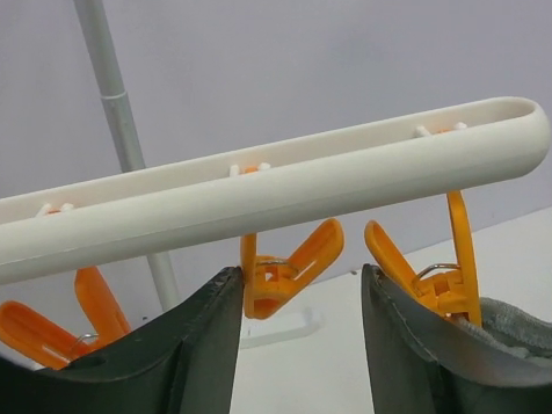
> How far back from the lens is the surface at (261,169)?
That's 116 millimeters.
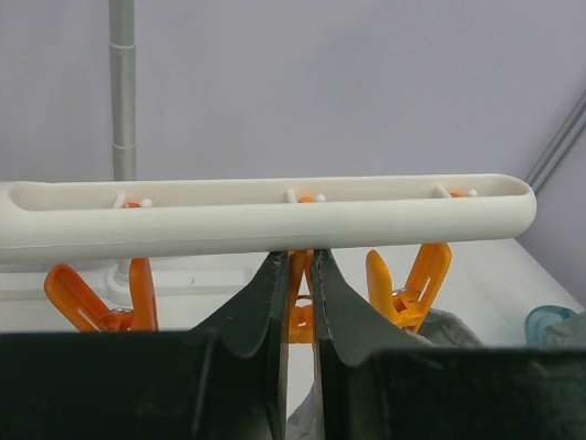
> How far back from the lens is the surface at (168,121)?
That's 510 millimeters.
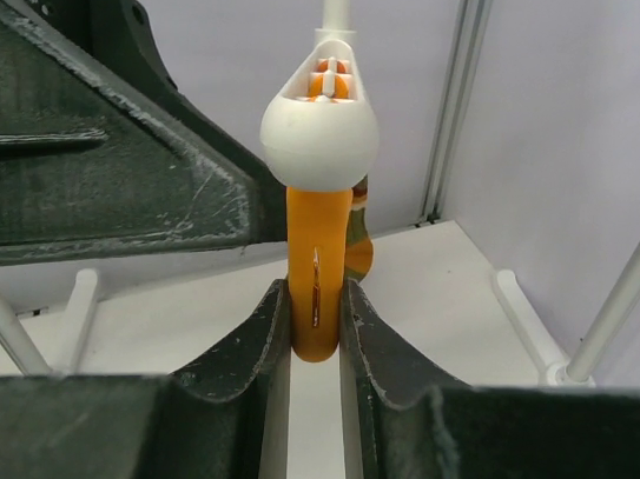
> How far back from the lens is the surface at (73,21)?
That's 159 millimeters.
